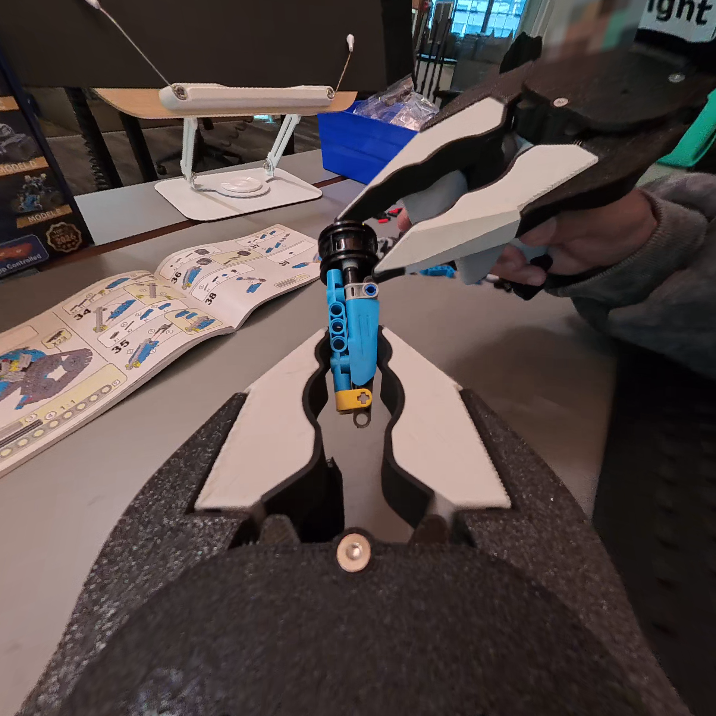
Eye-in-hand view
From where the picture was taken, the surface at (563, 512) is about 6.2 centimeters away.
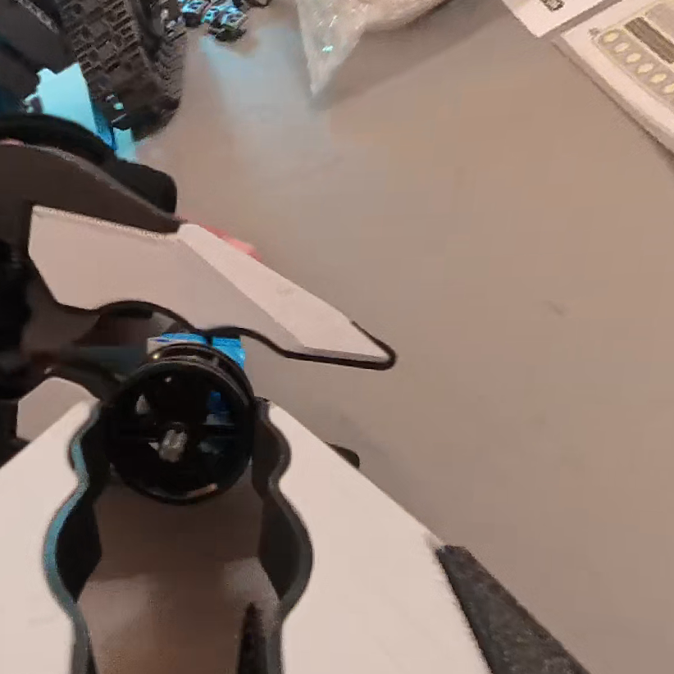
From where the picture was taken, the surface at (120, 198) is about 17.0 centimeters away.
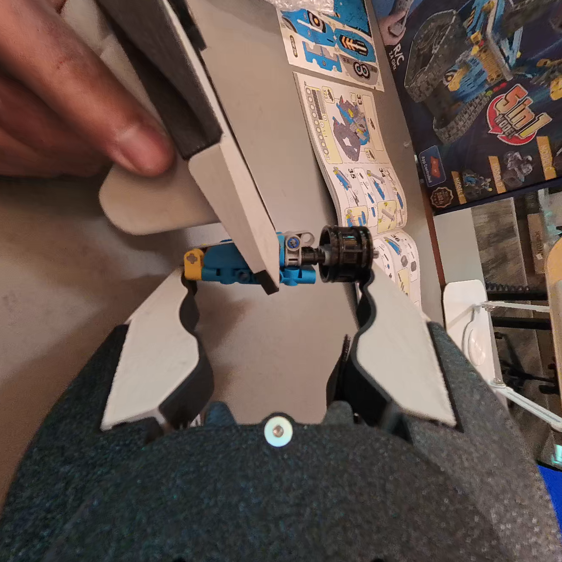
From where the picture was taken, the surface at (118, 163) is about 8.0 centimeters away.
